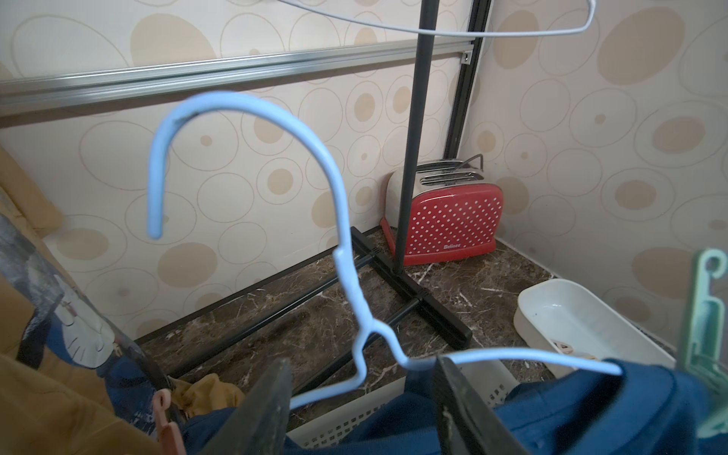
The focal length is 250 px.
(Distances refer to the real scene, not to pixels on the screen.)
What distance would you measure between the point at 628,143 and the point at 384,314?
1.892 feet

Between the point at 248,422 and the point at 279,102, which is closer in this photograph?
the point at 248,422

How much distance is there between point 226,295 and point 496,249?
707 millimetres

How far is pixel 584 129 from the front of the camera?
0.543 m

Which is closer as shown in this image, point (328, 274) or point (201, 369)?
point (201, 369)

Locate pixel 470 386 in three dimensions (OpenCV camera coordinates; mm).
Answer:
(33, 45, 77)

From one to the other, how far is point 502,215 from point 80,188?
929mm

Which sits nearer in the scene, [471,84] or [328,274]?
[328,274]

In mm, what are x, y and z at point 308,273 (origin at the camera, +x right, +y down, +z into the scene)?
(-133, 110, 638)

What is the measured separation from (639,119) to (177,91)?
0.791 metres

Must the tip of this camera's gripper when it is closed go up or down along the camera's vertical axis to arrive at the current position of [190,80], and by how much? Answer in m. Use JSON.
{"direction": "up", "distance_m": 0.251}

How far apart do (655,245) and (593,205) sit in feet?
0.401

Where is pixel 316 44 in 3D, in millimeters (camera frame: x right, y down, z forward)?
(-82, -313, 466)

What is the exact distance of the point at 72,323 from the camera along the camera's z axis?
20.2 cm

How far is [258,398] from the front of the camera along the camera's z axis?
7.2cm

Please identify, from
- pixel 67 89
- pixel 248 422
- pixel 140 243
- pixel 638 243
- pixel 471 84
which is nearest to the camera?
pixel 248 422

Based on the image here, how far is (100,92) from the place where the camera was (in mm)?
326

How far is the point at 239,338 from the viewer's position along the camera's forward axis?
485 mm

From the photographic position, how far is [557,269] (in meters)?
0.682

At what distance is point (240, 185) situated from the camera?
0.518 m

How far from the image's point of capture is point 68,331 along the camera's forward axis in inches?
7.73

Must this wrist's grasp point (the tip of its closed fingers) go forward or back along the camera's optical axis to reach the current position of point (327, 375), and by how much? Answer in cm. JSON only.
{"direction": "forward", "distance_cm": 33.6}

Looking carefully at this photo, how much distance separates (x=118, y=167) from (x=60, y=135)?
66 mm

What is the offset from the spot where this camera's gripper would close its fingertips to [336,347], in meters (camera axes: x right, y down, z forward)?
(-0.049, 0.170, 0.400)

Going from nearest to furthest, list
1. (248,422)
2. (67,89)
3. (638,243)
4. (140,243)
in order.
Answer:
(248,422) < (67,89) < (140,243) < (638,243)

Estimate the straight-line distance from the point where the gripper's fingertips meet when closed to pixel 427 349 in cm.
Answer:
45.0

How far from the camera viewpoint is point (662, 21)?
1.368 feet
